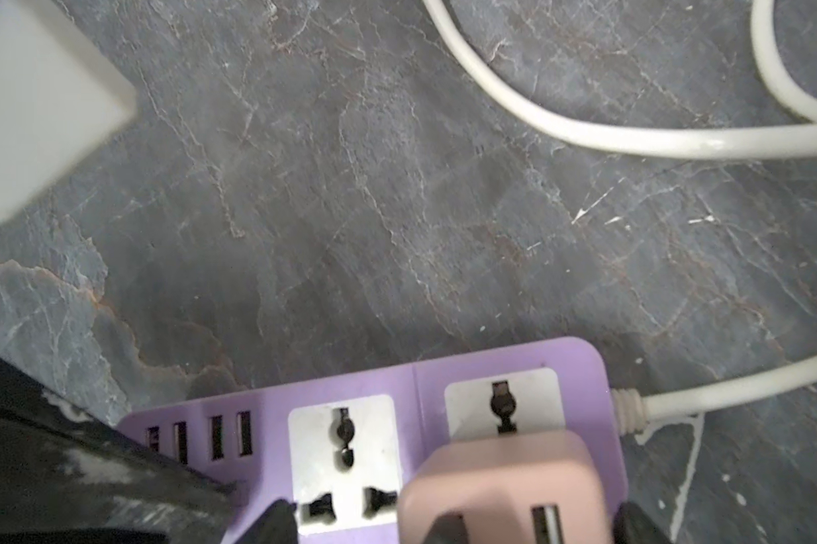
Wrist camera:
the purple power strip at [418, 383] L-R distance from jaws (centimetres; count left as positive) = 1.3
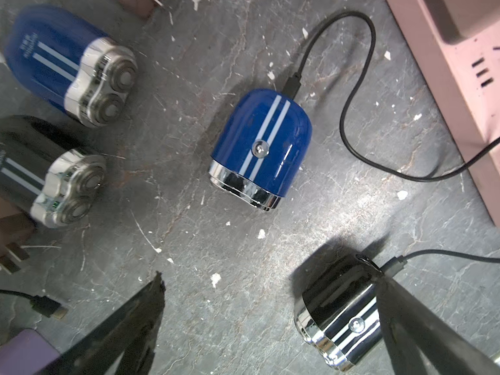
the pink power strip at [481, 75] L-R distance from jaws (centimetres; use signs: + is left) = -12.8
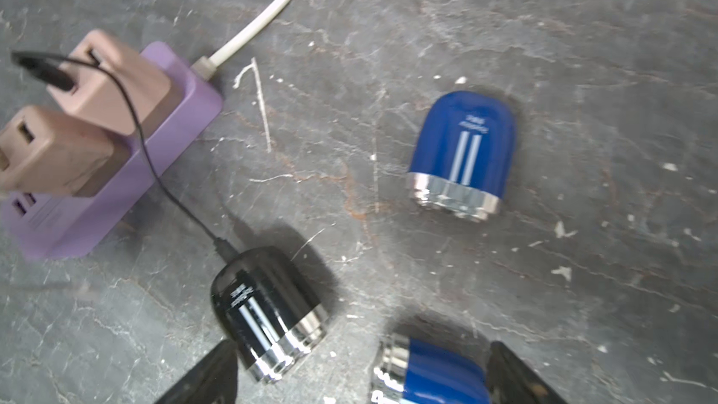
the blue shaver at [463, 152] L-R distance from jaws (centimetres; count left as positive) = -5.4
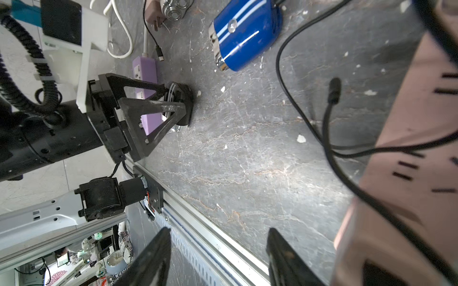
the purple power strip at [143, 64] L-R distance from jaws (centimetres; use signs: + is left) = 15.7
